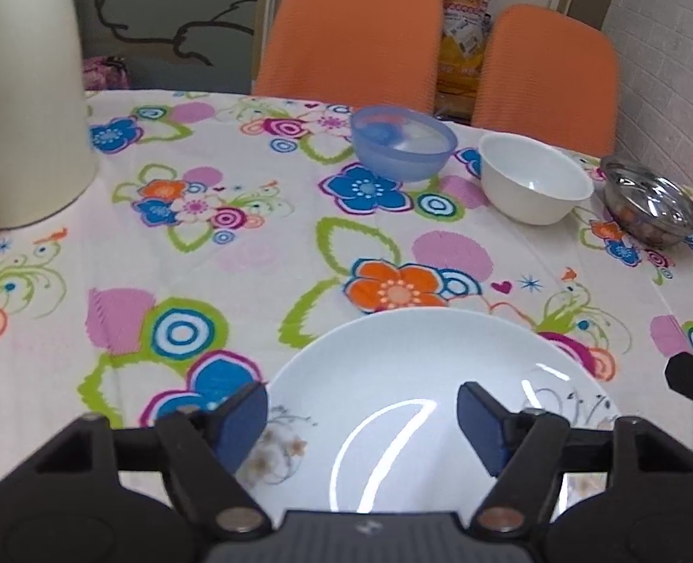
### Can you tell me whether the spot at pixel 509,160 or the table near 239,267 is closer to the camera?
The table near 239,267 is closer to the camera.

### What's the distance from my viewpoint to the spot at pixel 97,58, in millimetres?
The depth is 1246 millimetres.

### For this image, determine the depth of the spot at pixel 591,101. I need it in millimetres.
866 millimetres from the camera.

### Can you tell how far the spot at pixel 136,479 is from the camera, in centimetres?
17.2 centimetres or so.

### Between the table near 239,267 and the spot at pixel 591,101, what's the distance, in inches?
It's about 37.6 inches.

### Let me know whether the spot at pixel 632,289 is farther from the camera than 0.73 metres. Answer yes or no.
No.

